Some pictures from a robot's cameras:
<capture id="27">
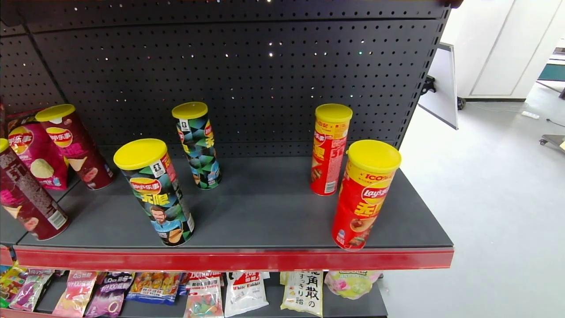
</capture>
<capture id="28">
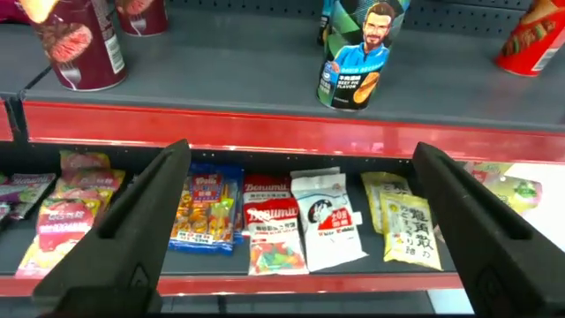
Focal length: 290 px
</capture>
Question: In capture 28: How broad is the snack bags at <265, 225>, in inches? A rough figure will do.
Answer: 4 inches

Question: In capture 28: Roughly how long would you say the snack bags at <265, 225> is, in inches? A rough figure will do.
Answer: 6 inches

